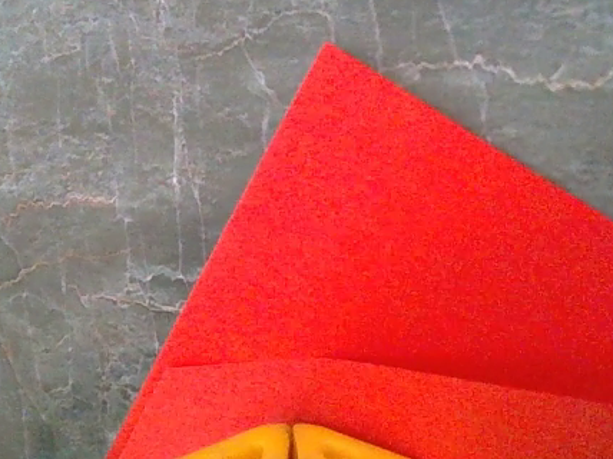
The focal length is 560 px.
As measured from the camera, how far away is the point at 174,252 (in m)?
0.108

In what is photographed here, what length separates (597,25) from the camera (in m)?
0.068

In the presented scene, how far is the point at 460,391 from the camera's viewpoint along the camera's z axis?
73 millimetres

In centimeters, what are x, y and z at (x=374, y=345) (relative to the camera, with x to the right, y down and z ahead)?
(1.0, 1.7, 8.2)

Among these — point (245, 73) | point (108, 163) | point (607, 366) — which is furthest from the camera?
point (108, 163)

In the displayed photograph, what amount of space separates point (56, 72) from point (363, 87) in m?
0.079

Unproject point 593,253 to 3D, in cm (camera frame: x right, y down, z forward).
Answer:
(3.4, 0.3, 6.7)

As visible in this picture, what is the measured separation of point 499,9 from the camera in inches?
2.91

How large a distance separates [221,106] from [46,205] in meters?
0.057

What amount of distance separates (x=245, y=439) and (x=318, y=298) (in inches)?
0.93

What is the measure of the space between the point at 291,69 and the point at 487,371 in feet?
0.180

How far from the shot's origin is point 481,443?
7.1 centimetres

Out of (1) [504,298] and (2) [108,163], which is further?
(2) [108,163]

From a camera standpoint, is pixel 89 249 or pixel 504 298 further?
pixel 89 249

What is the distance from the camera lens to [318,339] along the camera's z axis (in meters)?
0.087

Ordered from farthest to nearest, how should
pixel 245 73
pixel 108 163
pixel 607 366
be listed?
pixel 108 163 > pixel 245 73 > pixel 607 366

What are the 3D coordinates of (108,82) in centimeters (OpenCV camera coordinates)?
(-4.1, -3.1, 11.6)

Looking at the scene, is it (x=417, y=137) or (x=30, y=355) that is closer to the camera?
(x=417, y=137)

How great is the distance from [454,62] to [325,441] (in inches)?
2.23

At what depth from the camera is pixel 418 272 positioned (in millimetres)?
78

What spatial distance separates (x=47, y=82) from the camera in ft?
0.416

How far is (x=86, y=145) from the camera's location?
0.120 metres
